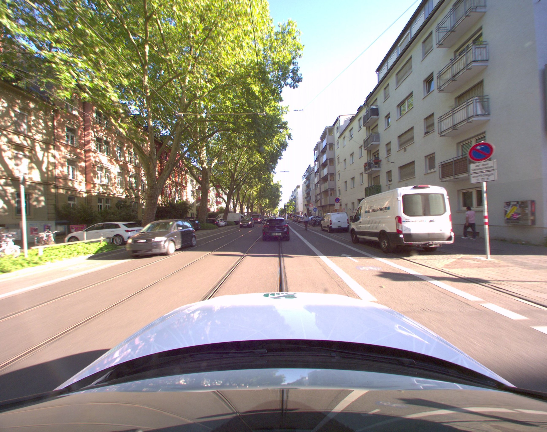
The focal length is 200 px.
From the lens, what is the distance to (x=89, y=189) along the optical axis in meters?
22.7

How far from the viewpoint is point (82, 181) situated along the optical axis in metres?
22.4

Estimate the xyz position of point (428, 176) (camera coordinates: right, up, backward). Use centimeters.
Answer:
(1070, 266, -1450)

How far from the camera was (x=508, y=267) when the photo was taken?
5.49 m

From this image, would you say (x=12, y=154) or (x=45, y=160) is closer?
(x=12, y=154)

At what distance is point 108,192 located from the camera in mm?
24947

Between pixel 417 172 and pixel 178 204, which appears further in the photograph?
pixel 178 204

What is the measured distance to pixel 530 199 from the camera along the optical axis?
866 cm

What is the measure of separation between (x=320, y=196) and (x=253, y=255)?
145 feet

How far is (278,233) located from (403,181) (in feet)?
41.2

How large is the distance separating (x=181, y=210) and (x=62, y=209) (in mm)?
18642

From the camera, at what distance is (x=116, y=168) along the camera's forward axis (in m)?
26.5

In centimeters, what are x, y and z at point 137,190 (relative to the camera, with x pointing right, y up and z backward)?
(-2073, 361, -3035)

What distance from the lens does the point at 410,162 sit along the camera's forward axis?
655 inches

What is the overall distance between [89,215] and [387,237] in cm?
2484

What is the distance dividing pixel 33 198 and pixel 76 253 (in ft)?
52.7

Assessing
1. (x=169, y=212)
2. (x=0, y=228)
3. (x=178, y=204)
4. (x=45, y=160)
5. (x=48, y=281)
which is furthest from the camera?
(x=178, y=204)

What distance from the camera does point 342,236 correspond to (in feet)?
47.2

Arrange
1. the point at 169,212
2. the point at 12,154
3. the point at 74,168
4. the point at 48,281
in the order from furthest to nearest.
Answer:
1. the point at 169,212
2. the point at 74,168
3. the point at 12,154
4. the point at 48,281

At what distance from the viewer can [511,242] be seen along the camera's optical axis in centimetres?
882

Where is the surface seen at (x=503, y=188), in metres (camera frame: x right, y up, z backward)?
(10.74, 1.21, -9.70)

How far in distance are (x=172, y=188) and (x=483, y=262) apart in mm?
45737

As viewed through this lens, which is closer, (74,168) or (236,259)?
(236,259)
